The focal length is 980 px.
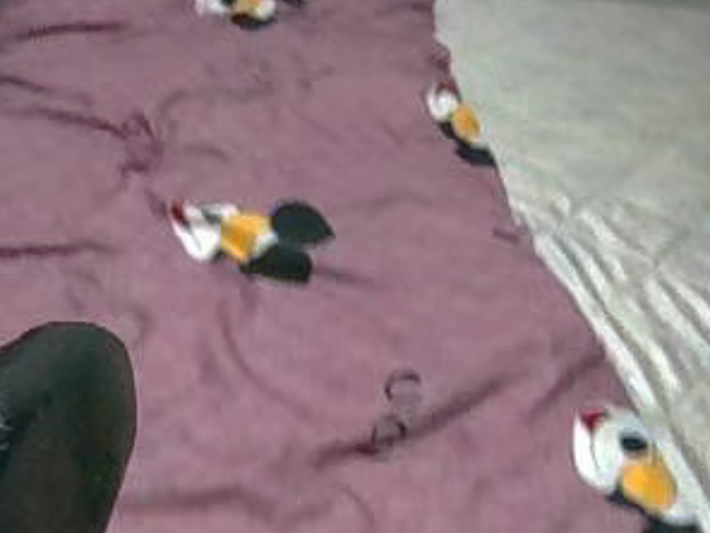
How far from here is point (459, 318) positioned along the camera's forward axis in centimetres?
66.1

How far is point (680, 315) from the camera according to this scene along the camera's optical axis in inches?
29.20

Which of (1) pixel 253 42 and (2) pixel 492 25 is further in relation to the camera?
(2) pixel 492 25

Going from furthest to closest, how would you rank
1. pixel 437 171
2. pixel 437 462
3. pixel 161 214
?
pixel 437 171 → pixel 161 214 → pixel 437 462

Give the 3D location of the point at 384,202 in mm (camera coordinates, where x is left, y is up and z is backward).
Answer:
(-24, 50, -793)

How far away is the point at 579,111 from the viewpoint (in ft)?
3.461

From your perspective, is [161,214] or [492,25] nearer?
[161,214]

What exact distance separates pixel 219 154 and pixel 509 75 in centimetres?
42.8

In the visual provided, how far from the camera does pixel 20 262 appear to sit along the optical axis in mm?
673

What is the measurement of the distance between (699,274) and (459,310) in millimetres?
248

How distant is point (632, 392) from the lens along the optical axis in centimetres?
65.7

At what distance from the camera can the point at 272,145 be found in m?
0.838

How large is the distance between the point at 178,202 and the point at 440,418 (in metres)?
0.291

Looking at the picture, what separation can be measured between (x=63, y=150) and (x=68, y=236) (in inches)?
4.77

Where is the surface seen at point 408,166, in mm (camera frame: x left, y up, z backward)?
(-46, 85, -846)

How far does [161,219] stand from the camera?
73.4 centimetres

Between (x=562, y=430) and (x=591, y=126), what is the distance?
1.702 feet

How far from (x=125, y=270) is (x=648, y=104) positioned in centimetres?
66.9

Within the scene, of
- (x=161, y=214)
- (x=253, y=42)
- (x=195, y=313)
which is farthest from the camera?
(x=253, y=42)

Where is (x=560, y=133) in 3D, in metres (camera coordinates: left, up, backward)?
(-0.209, 0.135, -0.998)

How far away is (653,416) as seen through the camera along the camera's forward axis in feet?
2.096

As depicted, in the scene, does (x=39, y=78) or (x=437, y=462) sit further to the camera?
(x=39, y=78)

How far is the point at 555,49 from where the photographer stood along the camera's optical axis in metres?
1.208
